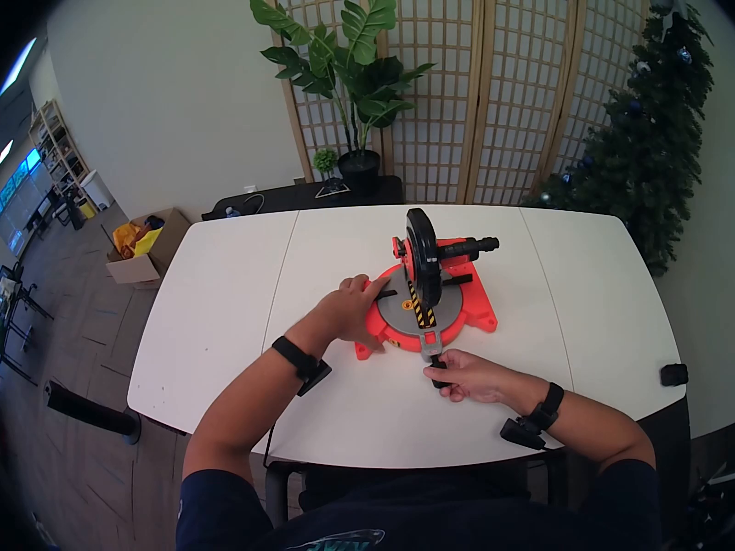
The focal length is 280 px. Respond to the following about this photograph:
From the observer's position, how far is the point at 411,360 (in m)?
0.483

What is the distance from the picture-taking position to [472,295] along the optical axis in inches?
19.07

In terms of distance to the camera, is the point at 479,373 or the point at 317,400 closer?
the point at 479,373

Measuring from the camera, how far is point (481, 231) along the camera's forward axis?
2.150 feet

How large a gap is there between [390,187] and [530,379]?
1.112 metres

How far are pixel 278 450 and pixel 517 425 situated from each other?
0.389 m

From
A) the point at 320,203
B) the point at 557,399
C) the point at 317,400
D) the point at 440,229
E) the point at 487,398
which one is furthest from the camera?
the point at 320,203

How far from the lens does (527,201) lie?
3.821 ft

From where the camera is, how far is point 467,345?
48.5cm

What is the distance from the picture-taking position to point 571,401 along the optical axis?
0.904ft

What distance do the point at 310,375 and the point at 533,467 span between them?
594 millimetres

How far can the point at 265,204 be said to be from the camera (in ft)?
4.098

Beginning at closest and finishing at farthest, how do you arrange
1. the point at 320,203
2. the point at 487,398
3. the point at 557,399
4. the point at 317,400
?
the point at 557,399 → the point at 487,398 → the point at 317,400 → the point at 320,203

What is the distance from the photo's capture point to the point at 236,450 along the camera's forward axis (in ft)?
0.846

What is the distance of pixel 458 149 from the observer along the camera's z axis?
1143mm

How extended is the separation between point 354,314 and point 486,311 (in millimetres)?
234

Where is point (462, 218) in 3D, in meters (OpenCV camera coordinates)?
(0.242, -0.148, 0.685)

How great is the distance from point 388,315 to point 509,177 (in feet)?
3.703

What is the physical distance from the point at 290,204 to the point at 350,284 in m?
0.848

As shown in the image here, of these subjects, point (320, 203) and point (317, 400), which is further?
point (320, 203)

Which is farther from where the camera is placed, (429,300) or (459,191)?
(459,191)

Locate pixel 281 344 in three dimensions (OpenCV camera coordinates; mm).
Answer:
(-120, 95, 370)

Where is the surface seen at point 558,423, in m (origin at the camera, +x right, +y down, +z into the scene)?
(0.250, 0.199, 0.272)
